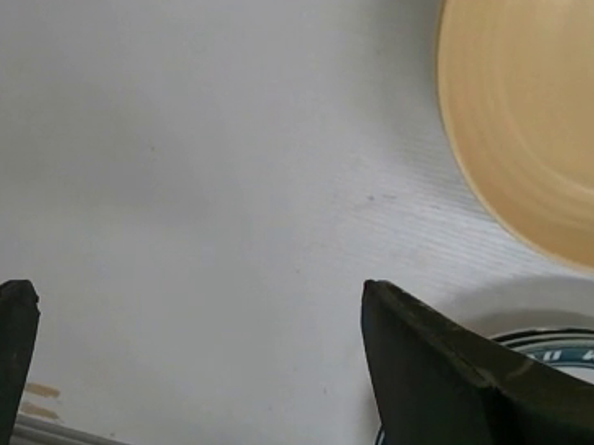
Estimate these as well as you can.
(1) Give the along-axis distance from the fingertip plane to the pale yellow plate at pixel 586,54. Answer in millimetres. Answer in JSON.
Solution: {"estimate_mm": 130}
(2) My fingers vs the pale yellow plate at pixel 586,54: how far apart, left to right? Answer in millimetres. Answer in JSON. Count right as positive.
Solution: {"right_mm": 154}
